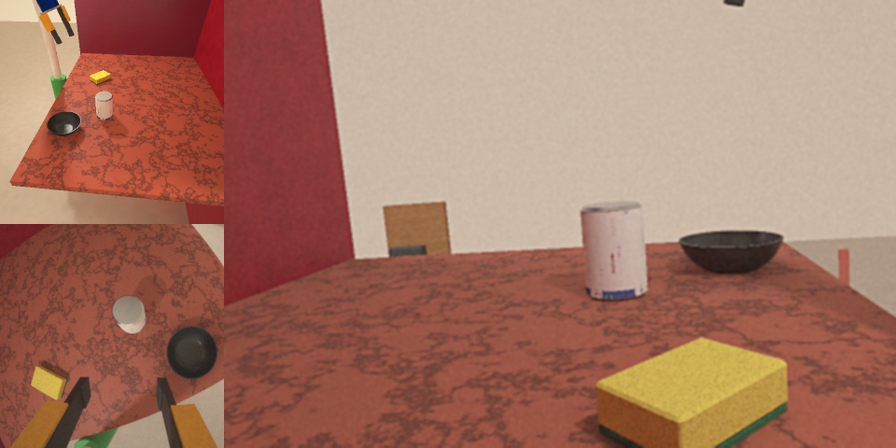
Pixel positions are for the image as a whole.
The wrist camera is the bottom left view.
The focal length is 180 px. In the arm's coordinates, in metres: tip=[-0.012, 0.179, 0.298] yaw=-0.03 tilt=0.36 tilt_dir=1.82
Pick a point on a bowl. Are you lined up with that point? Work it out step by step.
Bowl: pixel (191, 352)
Where the gripper would land: (142, 369)
Error right in the picture ~ 0.135 m
Error up in the picture ~ 0.042 m
Picture right, in the arm's axes = (cos(yaw), sin(yaw)) = (cos(-0.03), sin(-0.03)) = (1.000, -0.030)
Picture up, in the arm's axes = (-sin(yaw), cos(yaw)) = (0.030, 1.000)
Move = error right * picture right + error up * picture up = 0.135 * (1.000, -0.030) + 0.042 * (0.030, 1.000) = (0.136, 0.038) m
Target = tip + move = (-0.012, 0.179) + (0.136, 0.038) = (0.124, 0.217) m
Distance to move = sqrt(0.136**2 + 0.038**2) = 0.141 m
Lined up (within 0.02 m)? 0.141 >= 0.02, so no
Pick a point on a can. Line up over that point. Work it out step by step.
Can: pixel (129, 314)
Where the gripper would land: (142, 369)
Error right in the picture ~ -0.022 m
Error up in the picture ~ 0.125 m
Picture right, in the arm's axes = (cos(yaw), sin(yaw)) = (cos(-0.03), sin(-0.03)) = (1.000, -0.030)
Picture up, in the arm's axes = (-sin(yaw), cos(yaw)) = (0.030, 1.000)
Move = error right * picture right + error up * picture up = -0.022 * (1.000, -0.030) + 0.125 * (0.030, 1.000) = (-0.018, 0.126) m
Target = tip + move = (-0.012, 0.179) + (-0.018, 0.126) = (-0.030, 0.305) m
Distance to move = sqrt((-0.018)**2 + 0.126**2) = 0.127 m
Already lined up (within 0.02 m)? 0.127 >= 0.02, so no
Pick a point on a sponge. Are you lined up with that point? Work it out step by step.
Sponge: pixel (49, 382)
Where the gripper would land: (142, 369)
Error right in the picture ~ -0.269 m
Error up in the picture ~ -0.049 m
Picture right, in the arm's axes = (cos(yaw), sin(yaw)) = (cos(-0.03), sin(-0.03)) = (1.000, -0.030)
Picture up, in the arm's axes = (-sin(yaw), cos(yaw)) = (0.030, 1.000)
Move = error right * picture right + error up * picture up = -0.269 * (1.000, -0.030) + (-0.049) * (0.030, 1.000) = (-0.270, -0.041) m
Target = tip + move = (-0.012, 0.179) + (-0.270, -0.041) = (-0.282, 0.138) m
Distance to move = sqrt((-0.270)**2 + (-0.041)**2) = 0.273 m
Lined up (within 0.02 m)? 0.273 >= 0.02, so no
